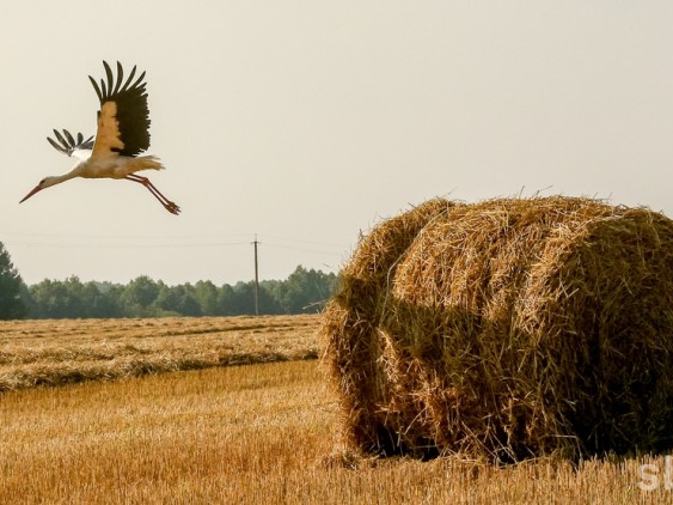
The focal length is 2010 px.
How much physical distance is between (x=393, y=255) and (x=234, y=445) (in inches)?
83.2

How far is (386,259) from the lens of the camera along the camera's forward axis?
52.7 feet

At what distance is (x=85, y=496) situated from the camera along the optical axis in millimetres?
13522

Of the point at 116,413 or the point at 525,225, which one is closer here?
the point at 525,225

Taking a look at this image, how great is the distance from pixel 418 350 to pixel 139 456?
2.83m

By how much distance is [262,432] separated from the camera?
58.8 ft

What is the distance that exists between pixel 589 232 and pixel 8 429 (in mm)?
9255

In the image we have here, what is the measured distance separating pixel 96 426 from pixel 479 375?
789 centimetres

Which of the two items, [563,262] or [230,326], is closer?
[563,262]

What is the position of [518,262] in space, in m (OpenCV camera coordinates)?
(1.27, 0.07, 13.98)

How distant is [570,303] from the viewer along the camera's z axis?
13.6 metres

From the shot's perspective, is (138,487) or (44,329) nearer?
(138,487)

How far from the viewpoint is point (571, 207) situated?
48.8 feet

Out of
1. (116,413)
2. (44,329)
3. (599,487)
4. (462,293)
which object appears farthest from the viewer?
(44,329)

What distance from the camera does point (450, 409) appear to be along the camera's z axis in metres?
14.4

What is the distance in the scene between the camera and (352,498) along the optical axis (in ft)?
40.2

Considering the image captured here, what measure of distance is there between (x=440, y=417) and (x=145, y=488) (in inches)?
90.5

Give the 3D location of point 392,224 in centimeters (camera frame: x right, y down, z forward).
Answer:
(46, -23, 1653)

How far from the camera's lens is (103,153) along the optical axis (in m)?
18.3

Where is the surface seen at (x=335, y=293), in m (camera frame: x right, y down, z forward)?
(-0.01, 0.33, 16.30)

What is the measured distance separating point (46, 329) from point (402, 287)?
40398 millimetres

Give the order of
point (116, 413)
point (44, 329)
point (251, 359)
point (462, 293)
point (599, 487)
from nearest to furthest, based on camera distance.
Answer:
1. point (599, 487)
2. point (462, 293)
3. point (116, 413)
4. point (251, 359)
5. point (44, 329)

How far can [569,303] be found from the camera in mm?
13613
